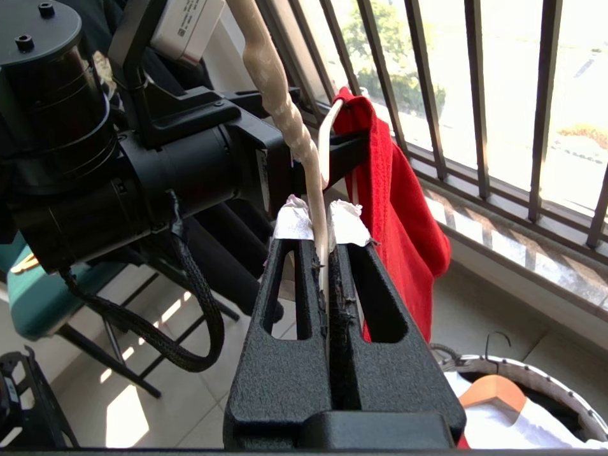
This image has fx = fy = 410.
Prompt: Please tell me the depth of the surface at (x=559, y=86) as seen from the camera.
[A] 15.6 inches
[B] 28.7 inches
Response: B

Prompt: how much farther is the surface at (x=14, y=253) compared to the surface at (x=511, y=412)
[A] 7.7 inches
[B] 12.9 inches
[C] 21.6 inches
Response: C

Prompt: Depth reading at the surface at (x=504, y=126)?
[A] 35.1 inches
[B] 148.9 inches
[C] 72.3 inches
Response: A

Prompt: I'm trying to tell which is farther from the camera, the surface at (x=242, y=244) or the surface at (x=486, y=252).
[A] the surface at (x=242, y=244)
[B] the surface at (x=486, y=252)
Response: B

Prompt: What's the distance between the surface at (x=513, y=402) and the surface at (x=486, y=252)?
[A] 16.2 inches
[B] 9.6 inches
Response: A

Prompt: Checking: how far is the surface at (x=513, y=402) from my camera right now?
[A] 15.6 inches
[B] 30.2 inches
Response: B

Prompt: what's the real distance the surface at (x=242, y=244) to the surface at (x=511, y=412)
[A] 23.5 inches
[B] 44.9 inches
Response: A

